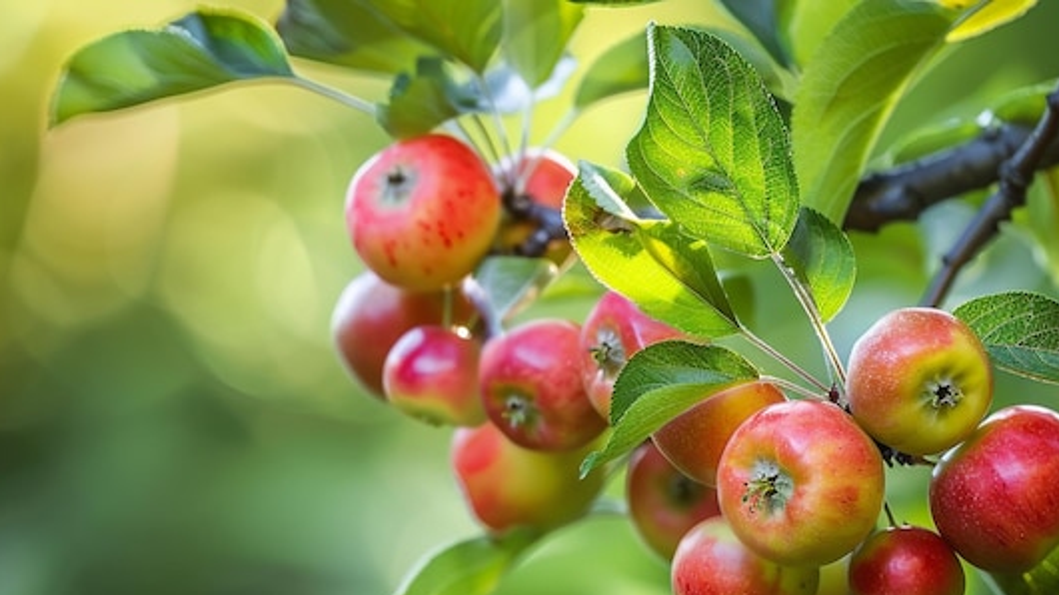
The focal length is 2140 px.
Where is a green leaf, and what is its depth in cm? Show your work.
Location: (714, 146)
Edge pixels: (664, 26), (758, 256)
Apparent size = sqrt((758 - 664)^2 + (256 - 26)^2) = 248 px
True size ≈ 5.9 cm
Distance from the camera = focal length * true size / apparent size = 2140 * 5.9 / 248 = 50.9 cm
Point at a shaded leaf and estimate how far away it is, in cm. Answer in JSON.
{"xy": [1044, 340], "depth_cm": 50.2}
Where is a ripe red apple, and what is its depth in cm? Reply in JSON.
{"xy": [1018, 488], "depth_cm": 49.2}
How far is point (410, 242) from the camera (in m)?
0.60
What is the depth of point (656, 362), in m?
0.51
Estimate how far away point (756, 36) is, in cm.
63.8
